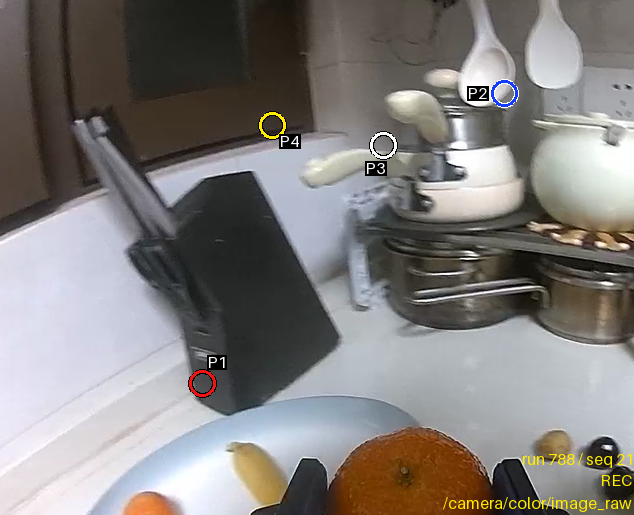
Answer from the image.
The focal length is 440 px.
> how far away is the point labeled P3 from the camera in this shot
662 mm
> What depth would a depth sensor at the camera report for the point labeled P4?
630 mm
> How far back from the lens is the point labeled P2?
441 mm
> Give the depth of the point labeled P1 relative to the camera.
452 mm
